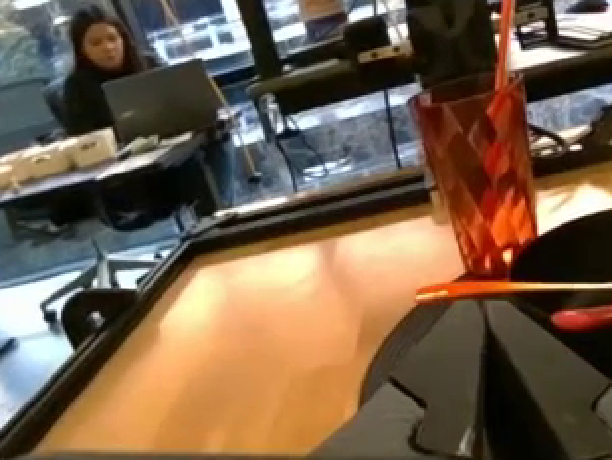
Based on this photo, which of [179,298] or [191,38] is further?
[191,38]

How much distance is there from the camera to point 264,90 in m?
1.17

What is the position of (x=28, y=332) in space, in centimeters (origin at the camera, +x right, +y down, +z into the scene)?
(-126.8, 47.5, 326.4)

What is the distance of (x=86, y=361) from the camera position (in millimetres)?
622

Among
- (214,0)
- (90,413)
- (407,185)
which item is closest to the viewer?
(90,413)

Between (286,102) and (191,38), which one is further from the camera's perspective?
(191,38)

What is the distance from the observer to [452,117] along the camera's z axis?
1.531ft

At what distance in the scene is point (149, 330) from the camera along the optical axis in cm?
67.9

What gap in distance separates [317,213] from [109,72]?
2.02 m

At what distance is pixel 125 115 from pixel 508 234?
209.9cm

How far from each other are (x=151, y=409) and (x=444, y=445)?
49.7 cm

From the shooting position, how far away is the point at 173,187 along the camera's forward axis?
2.45 meters

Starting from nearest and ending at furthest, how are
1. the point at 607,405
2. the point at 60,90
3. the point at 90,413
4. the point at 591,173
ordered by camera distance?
the point at 607,405 → the point at 90,413 → the point at 591,173 → the point at 60,90

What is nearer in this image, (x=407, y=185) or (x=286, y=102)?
(x=407, y=185)

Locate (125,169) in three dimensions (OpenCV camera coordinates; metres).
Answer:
(-0.532, -0.184, 2.062)

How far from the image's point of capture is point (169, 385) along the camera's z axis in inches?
21.65

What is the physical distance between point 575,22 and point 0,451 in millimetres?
1133

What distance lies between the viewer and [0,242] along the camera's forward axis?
12.029 ft

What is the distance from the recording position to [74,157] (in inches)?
91.49

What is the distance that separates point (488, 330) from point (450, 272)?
50.0 cm

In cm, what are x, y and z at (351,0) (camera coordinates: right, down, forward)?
(10.9, -53.3, 148.7)

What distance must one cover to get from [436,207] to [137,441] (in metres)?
0.41

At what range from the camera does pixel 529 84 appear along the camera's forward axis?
1.00m
